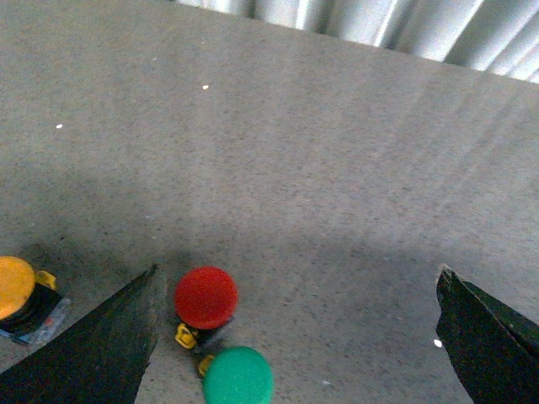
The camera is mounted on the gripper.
If the camera photo were rotated 180 degrees, which side of the red button near <205, 296> would the yellow button near <16, 286> appear on: right or left? Format: JSON
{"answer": "right"}
A hand sweeping in sideways from the left side of the frame would come level with which one first, the red button near <205, 296> or the yellow button near <16, 286>? Format: JSON
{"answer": "the yellow button"}
